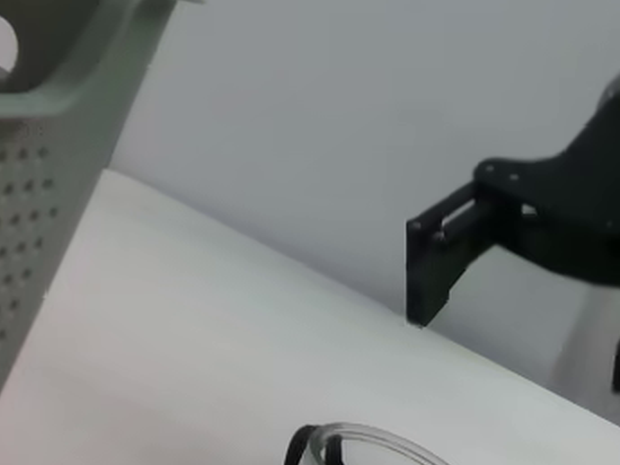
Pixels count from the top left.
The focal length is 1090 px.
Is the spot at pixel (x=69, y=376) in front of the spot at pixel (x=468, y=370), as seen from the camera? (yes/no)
yes

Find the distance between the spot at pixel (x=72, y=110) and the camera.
~11.3 inches

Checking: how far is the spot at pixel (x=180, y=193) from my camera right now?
~35.3 inches

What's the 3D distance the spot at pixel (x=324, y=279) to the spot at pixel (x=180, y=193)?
~5.7 inches

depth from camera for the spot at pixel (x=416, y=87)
~33.0 inches

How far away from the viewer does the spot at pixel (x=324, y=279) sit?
~33.1 inches

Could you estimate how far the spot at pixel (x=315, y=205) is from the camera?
~34.3 inches

